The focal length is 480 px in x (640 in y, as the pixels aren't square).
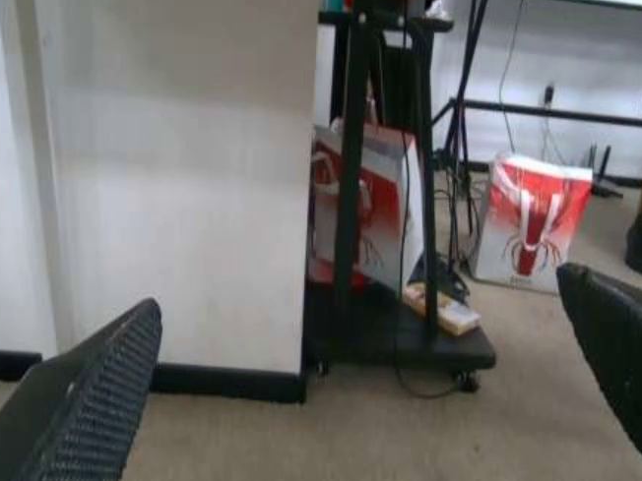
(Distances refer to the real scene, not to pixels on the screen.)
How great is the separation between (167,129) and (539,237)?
112.6cm

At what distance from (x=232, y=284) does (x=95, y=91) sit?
337mm

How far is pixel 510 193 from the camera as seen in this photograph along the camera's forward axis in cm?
145.9

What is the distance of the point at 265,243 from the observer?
86.7 centimetres

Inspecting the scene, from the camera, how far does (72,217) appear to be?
0.841m

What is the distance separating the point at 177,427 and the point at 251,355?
165mm

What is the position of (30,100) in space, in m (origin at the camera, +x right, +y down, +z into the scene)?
(-0.424, -0.153, 0.699)

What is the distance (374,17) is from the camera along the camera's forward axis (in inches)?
35.31

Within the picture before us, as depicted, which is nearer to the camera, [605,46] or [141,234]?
[141,234]

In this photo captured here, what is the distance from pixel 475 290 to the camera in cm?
147.4

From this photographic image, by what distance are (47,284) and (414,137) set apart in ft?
2.495

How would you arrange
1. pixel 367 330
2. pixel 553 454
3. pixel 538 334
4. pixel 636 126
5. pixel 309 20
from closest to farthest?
pixel 309 20
pixel 553 454
pixel 367 330
pixel 538 334
pixel 636 126

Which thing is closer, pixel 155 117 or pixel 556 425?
pixel 155 117

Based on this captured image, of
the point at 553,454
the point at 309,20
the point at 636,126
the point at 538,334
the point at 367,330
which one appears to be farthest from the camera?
the point at 636,126

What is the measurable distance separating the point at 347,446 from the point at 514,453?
1.029 ft

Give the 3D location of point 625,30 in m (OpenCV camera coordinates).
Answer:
(1.771, -0.916, 2.807)

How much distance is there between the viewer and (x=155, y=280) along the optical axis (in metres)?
0.876

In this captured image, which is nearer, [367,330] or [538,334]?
[367,330]

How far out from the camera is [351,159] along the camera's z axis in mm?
957

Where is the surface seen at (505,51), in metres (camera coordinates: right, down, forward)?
(1.077, -0.821, 2.817)

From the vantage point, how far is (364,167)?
102.5cm

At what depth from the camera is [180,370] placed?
91.4 cm

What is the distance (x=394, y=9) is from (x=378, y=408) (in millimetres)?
581
